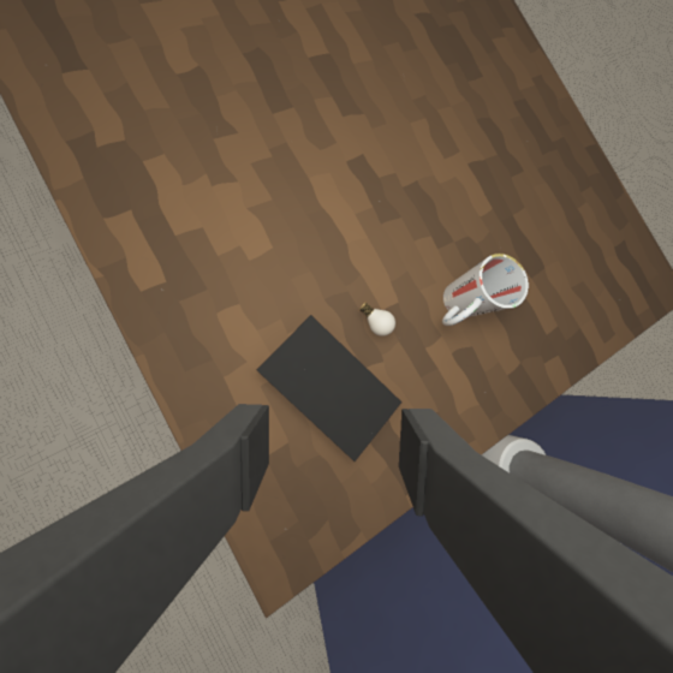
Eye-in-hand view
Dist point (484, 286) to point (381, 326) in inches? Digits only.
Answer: 7.5
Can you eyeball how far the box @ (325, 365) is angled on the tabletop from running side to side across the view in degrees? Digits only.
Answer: 43
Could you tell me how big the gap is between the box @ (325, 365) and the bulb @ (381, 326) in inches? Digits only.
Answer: 1.8
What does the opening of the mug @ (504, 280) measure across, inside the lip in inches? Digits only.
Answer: 2.7
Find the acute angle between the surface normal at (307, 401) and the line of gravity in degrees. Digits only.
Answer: 0
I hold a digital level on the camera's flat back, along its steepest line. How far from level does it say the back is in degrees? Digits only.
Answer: 15
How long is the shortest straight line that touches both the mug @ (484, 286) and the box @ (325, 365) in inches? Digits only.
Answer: 4.8
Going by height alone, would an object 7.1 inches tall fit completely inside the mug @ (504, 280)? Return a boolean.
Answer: False
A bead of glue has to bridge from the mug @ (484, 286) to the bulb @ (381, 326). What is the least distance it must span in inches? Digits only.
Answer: 2.7
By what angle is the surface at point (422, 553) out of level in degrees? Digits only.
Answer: 90
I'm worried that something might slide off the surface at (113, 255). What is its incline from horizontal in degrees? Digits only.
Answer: 0
